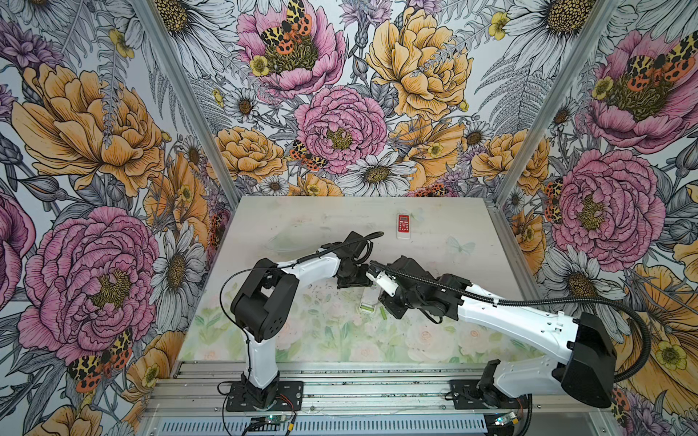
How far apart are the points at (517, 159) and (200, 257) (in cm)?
126.6
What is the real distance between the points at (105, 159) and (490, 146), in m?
1.181
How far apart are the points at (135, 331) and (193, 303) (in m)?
0.254
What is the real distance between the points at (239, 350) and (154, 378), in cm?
22.6
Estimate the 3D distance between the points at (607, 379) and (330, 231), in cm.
89.5
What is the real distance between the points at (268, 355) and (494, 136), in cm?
104.0
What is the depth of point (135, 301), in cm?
70.6
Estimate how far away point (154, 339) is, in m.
0.770
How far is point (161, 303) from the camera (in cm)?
80.0
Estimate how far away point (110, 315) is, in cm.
63.7
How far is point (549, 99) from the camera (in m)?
0.914
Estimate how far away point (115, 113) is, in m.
0.646
